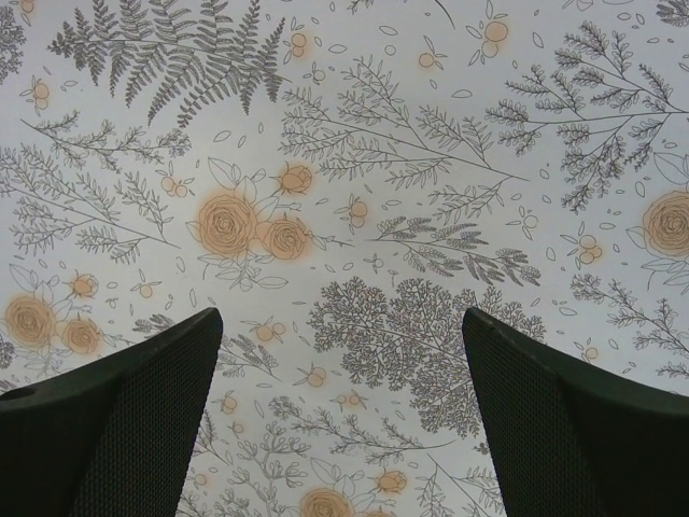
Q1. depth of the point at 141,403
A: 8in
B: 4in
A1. B

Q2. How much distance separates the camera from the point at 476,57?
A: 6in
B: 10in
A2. B

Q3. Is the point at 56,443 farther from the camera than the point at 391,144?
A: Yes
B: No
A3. B

